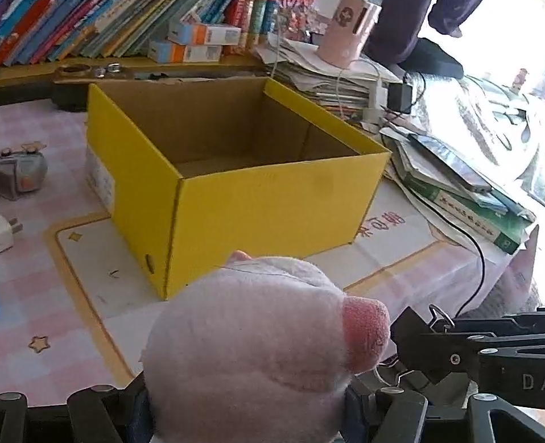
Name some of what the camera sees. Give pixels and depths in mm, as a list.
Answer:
- plush (255, 347): 100 mm

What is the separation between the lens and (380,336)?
10.6cm

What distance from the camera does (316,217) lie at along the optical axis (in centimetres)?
40.1

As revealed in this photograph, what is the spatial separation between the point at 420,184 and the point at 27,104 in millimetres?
634

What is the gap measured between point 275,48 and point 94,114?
566 mm

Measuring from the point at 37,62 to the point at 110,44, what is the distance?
0.479ft

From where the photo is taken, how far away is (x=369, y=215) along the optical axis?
0.544m

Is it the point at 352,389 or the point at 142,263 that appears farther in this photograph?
the point at 142,263

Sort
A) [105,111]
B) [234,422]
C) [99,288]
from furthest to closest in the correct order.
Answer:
[105,111] > [99,288] > [234,422]

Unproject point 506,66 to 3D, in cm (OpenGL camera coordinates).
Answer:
(141.6, 97.4, -218.4)

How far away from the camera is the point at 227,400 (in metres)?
0.097

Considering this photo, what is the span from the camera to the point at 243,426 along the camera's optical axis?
0.098 m

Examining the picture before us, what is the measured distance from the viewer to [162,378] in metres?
0.102

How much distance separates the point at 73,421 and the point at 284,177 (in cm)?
27.7

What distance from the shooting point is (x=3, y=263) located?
32.4 cm

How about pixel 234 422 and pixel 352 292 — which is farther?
pixel 352 292

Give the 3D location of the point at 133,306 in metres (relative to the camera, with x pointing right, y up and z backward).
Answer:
(-0.112, -0.068, -0.325)

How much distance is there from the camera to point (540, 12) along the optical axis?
215.1cm
